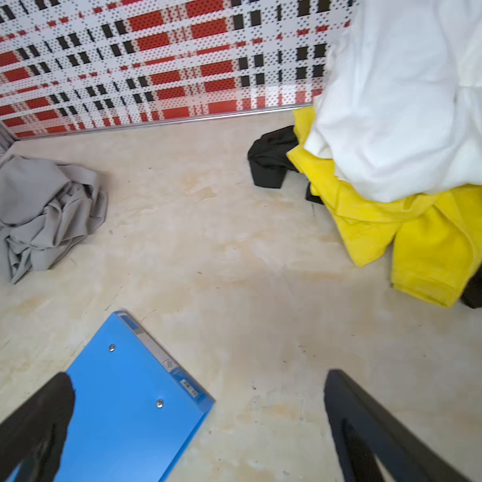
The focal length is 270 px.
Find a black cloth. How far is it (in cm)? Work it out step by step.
Position in the image: (270, 164)
Edge pixels: (267, 133), (282, 183)
Size in pixels = √((282 - 267)² + (183 - 133)²) = 52 px
Real size ≈ 8.1 cm
Distance from the camera = focal length · real size / size in pixels = 270 · 8.1 / 52 = 42.1 cm
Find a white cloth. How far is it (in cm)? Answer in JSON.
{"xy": [450, 103], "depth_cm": 22.4}
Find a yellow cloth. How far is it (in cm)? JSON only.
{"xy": [442, 228], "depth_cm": 27.6}
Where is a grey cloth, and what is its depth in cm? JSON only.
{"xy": [40, 201], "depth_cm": 41.7}
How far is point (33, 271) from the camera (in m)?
0.45
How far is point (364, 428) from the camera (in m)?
0.07
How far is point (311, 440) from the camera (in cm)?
24.2
